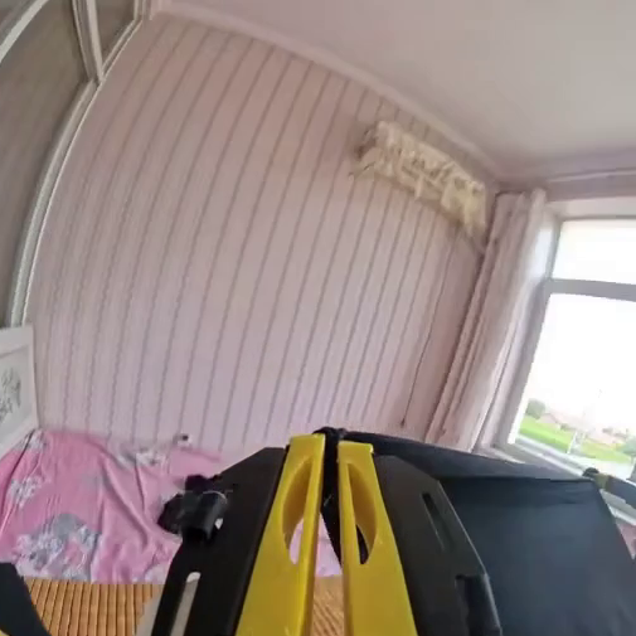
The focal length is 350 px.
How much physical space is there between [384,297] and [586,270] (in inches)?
71.97

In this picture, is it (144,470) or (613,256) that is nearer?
(144,470)

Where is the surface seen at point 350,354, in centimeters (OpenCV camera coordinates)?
(24.2, 26.5, 263.4)

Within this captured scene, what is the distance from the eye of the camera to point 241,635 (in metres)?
0.047

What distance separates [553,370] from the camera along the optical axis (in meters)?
2.477

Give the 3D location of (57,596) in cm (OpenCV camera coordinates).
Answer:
(-79.0, 71.0, 63.8)

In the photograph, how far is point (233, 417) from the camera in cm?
229.1

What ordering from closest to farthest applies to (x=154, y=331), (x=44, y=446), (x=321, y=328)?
(x=44, y=446)
(x=154, y=331)
(x=321, y=328)

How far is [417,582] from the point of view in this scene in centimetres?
5.7

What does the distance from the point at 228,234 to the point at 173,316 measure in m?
0.605

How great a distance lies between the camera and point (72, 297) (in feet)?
6.074

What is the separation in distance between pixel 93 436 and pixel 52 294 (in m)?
0.885

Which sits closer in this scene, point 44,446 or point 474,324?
point 44,446

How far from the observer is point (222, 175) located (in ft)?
7.212

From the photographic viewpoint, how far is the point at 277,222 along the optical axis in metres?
2.369

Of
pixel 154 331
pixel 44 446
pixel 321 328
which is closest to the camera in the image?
pixel 44 446

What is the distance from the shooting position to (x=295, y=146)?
238.3cm

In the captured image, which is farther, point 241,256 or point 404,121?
point 404,121

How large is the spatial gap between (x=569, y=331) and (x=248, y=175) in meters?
2.648

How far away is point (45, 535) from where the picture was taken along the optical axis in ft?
2.898

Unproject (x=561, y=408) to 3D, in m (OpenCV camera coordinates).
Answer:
(1.868, 0.574, 2.280)

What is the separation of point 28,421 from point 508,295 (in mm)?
3454

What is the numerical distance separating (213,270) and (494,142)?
2.566 meters
